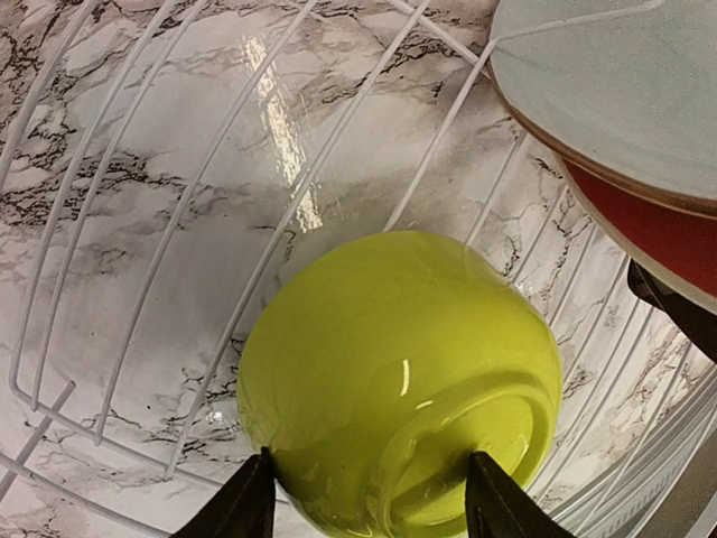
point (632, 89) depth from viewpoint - 7 cm.
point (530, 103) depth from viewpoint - 10 cm.
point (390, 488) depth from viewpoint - 8 cm.
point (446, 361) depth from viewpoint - 8 cm.
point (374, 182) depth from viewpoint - 14 cm.
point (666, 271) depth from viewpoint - 7 cm.
